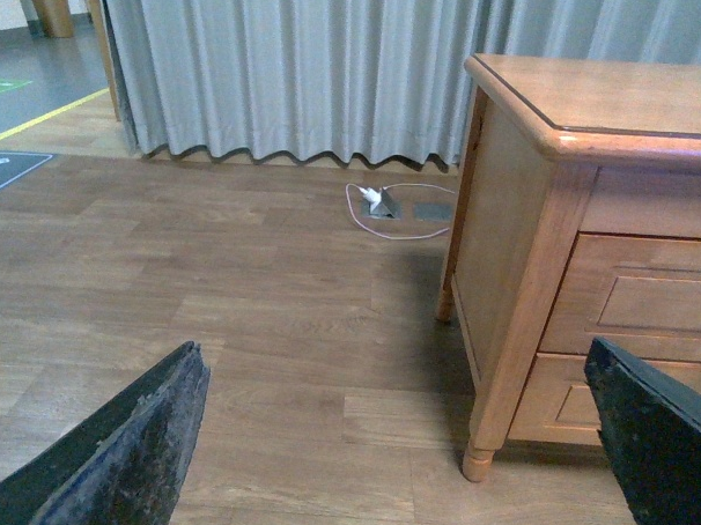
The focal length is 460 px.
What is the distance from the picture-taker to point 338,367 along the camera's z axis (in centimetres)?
86.6

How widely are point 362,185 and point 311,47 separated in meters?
0.461

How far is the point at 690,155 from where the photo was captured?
370 millimetres

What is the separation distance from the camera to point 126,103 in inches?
61.81

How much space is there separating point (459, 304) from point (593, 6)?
1064 millimetres

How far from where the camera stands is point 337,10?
1400 mm

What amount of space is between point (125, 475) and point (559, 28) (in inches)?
62.79

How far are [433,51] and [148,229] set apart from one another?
101.0 cm

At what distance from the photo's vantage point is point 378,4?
54.48 inches

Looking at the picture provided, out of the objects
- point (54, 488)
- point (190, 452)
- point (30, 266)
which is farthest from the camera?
point (30, 266)

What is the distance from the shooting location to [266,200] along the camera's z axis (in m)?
1.440

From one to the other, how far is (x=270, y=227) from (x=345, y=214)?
23.5 centimetres

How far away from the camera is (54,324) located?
92.6cm

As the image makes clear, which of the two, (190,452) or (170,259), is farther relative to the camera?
(170,259)

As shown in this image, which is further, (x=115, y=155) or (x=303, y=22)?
(x=115, y=155)

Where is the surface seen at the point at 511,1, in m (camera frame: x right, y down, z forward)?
(0.470, -0.760, 1.349)

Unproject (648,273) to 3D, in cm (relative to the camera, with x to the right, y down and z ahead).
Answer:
(29.0, 1.1, 44.9)

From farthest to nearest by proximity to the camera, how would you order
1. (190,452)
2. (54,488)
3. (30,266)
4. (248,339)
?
1. (30,266)
2. (248,339)
3. (190,452)
4. (54,488)

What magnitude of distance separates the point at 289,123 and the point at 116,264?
2.548ft

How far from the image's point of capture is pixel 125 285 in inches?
41.06

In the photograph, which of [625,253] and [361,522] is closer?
[625,253]

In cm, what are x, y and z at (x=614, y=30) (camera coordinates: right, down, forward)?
(76.6, -67.2, 134.2)

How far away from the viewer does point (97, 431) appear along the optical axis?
0.069 m
